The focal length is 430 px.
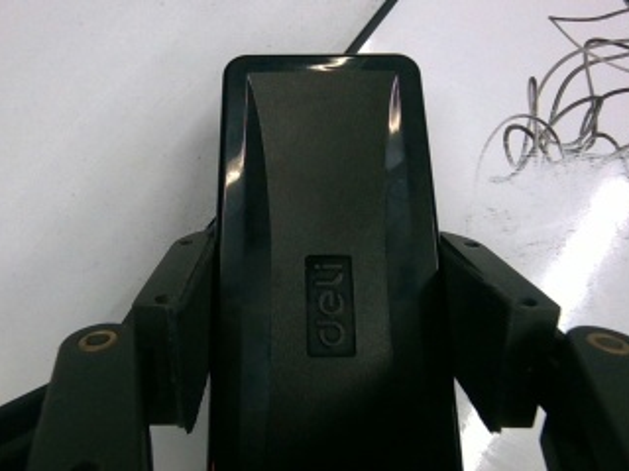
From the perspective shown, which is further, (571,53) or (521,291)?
(571,53)

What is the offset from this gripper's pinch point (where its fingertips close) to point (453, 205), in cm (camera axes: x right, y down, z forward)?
(3.9, -1.7, 1.8)

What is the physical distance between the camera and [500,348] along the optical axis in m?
0.068

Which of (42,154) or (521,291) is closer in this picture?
(521,291)

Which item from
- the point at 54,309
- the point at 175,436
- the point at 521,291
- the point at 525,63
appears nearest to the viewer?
the point at 521,291

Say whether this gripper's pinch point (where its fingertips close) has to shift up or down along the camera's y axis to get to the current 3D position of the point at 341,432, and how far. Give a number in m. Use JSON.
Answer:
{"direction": "down", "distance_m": 0.026}

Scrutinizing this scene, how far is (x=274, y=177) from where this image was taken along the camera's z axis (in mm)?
86

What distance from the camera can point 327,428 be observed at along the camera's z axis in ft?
0.241

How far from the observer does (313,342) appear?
77 mm

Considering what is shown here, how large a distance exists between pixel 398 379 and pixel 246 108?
62mm

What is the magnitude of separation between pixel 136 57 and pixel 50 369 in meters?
0.108

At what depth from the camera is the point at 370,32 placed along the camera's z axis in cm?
14.8

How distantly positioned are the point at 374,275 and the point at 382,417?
2.5cm

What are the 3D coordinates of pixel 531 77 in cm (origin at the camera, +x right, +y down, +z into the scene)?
(7.1, -5.2, 14.4)

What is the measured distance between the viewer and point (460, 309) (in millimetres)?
78

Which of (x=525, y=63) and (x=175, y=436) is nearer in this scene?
(x=175, y=436)

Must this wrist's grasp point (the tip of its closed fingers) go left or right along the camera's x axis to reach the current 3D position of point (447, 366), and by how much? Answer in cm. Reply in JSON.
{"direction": "right", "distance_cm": 2.2}

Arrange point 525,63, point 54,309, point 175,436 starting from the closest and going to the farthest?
point 175,436 < point 54,309 < point 525,63

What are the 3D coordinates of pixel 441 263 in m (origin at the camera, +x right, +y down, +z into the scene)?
(0.024, 0.006, 0.085)

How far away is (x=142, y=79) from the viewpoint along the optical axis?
0.478ft

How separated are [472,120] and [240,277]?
0.098m

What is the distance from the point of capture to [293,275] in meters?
0.081

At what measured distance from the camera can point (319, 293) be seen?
8.0cm

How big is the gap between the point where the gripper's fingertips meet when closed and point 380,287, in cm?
3.4

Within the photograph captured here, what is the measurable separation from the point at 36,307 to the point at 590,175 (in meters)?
0.174

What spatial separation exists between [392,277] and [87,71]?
133 mm

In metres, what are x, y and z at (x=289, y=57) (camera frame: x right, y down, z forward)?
(-0.006, -0.039, 0.094)
